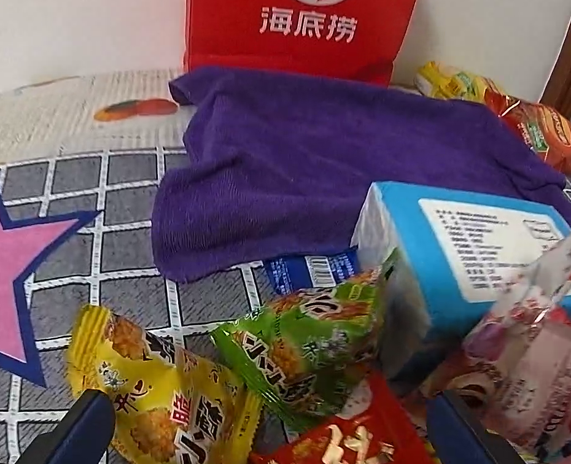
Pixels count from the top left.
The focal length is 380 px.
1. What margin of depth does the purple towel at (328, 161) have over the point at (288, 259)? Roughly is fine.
approx. 8 centimeters
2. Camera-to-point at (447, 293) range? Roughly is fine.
approx. 15 centimeters
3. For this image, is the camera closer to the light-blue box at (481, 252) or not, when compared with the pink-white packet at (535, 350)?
no
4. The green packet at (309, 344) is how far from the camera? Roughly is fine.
approx. 13 centimeters
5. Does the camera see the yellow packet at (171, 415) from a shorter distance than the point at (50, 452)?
no
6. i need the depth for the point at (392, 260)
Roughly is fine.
approx. 17 centimeters
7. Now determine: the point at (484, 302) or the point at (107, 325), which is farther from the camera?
the point at (484, 302)
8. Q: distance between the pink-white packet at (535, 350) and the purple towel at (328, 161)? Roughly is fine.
approx. 21 centimeters
